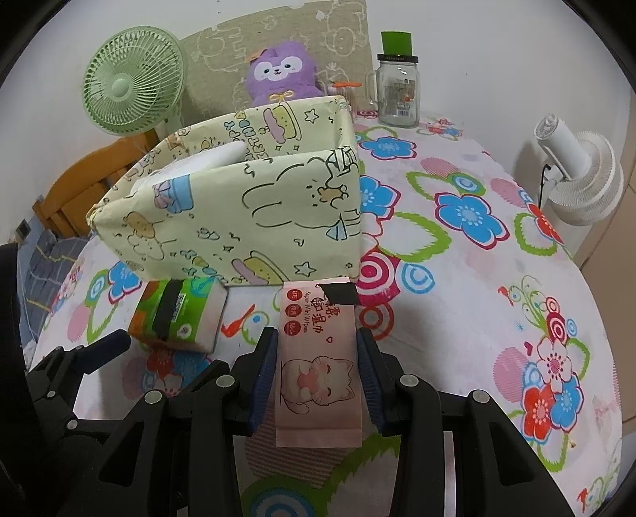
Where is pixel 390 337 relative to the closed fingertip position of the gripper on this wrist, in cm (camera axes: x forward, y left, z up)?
(1.3, -4.5, -0.4)

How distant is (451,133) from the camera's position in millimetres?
339

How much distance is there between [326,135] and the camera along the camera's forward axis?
0.215 meters

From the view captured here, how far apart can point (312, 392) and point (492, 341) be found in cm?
12.0

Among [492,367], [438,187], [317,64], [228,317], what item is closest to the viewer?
[492,367]

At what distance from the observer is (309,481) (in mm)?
95

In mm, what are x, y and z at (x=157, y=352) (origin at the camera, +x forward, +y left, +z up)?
(154, 123, -62)

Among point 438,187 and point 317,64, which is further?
point 317,64

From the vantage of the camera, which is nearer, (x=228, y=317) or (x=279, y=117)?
(x=228, y=317)

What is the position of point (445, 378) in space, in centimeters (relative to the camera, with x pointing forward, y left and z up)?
(11.9, -7.6, -6.2)

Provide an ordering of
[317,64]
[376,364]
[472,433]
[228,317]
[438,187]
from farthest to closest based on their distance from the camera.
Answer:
1. [317,64]
2. [438,187]
3. [228,317]
4. [376,364]
5. [472,433]

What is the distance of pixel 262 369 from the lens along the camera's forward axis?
0.278ft

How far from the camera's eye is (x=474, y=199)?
8.49 inches

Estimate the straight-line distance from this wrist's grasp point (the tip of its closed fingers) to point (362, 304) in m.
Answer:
0.045

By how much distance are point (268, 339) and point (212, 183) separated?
7.8 centimetres

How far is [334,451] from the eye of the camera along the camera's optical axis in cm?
10.5

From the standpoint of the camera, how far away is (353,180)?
0.107 m

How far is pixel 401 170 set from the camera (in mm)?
261

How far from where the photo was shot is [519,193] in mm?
219

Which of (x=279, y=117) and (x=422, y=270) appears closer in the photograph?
(x=422, y=270)

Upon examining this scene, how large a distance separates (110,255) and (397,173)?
15.44 inches

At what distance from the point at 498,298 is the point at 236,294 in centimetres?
19.9

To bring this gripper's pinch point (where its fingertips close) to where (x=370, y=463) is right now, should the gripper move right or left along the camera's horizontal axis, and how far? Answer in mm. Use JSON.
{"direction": "right", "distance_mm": 28}

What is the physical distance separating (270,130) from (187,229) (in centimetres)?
14.8

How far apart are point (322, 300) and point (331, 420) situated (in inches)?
2.43

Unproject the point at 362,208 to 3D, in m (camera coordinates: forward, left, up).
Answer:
(0.223, -0.044, 0.060)

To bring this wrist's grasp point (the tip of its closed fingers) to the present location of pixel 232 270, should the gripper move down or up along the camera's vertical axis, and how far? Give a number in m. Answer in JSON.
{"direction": "up", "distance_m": 0.038}
